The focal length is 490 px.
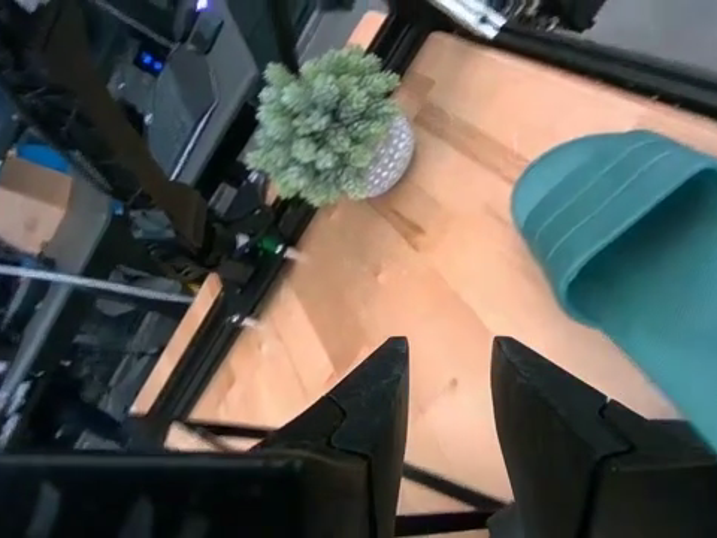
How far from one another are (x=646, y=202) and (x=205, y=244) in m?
0.467

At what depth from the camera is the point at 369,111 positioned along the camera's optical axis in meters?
0.430

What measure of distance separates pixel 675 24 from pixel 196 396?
4.524ft

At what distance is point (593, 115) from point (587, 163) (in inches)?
3.73

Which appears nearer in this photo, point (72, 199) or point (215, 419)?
point (215, 419)

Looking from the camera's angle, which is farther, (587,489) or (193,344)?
(193,344)

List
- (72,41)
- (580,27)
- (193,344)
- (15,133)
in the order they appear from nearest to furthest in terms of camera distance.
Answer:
(72,41) → (580,27) → (193,344) → (15,133)

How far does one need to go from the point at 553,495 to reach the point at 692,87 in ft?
1.071

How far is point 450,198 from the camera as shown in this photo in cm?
43.7

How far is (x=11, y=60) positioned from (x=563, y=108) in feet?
1.235

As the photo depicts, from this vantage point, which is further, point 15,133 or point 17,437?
point 17,437

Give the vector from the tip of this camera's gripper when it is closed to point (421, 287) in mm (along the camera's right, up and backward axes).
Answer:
(36, 4, -320)

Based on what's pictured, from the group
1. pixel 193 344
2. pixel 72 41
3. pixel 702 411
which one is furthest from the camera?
pixel 193 344

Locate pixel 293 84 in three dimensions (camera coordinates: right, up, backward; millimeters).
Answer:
(-55, 160, -427)

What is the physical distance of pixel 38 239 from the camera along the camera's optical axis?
1.100 meters

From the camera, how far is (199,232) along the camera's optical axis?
0.545 meters

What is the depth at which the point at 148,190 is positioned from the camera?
0.459 m

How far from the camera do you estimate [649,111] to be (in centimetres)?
31.3

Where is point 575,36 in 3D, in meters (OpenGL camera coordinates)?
(0.179, 0.192, -0.382)

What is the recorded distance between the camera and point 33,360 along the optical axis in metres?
0.996

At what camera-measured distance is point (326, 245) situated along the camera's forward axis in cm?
57.2

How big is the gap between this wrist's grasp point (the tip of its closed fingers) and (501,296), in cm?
26.7

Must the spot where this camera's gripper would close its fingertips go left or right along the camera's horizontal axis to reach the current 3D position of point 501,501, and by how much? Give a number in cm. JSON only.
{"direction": "right", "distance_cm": 7.2}

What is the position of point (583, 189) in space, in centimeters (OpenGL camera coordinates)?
(13.3, 4.8, -27.4)

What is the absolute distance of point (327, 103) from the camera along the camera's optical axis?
0.418 metres

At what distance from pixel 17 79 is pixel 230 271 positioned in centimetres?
31.3

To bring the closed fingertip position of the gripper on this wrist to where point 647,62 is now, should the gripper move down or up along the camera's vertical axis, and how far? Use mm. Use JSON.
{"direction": "up", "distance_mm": 167}
